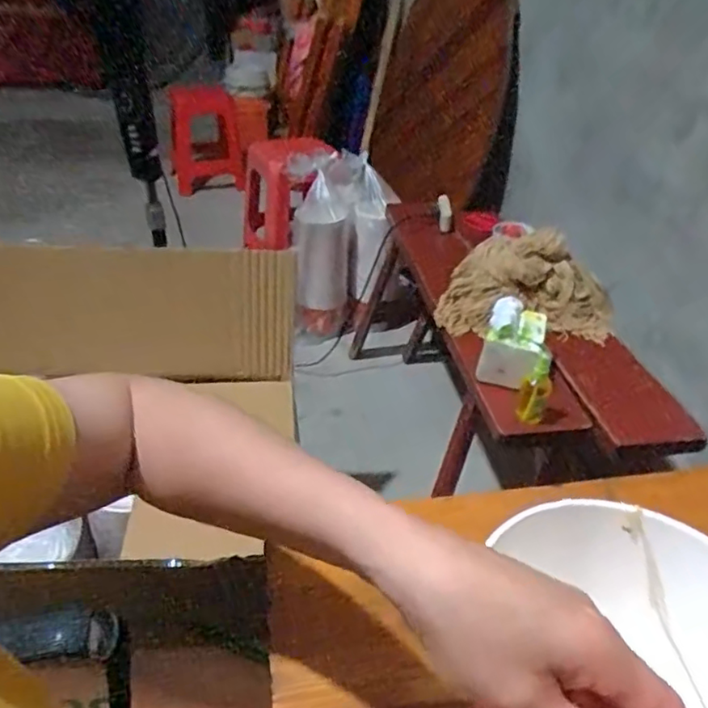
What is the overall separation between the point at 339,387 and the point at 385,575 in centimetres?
154.2

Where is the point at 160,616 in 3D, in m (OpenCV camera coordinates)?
(-0.161, 0.218, 0.482)

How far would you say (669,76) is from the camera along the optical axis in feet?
3.534

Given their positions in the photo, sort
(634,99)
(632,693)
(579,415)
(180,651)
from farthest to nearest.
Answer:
(634,99) > (579,415) > (180,651) > (632,693)

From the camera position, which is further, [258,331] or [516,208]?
[516,208]

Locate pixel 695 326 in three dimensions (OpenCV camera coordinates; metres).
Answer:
(0.645, -0.053, 1.096)

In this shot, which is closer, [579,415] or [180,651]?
[180,651]

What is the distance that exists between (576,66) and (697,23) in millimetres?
376

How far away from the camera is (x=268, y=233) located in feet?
7.534

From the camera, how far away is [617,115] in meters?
1.196

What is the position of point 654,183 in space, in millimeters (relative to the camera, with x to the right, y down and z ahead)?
(603, -341, 1164)

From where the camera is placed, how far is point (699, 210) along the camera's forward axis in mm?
1069

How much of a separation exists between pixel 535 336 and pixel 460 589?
2.552 feet

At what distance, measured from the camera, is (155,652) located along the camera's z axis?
47.6cm

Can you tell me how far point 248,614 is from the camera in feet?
1.616

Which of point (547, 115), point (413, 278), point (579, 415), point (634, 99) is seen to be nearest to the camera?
point (579, 415)

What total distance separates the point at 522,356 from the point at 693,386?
404mm

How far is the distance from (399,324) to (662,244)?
0.861 m

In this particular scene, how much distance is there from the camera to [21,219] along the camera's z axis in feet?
2.551

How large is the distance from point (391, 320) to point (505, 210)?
1.624 ft

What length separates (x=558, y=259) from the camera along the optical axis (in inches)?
44.03

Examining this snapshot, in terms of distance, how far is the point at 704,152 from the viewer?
3.444ft

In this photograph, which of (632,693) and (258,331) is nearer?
(632,693)
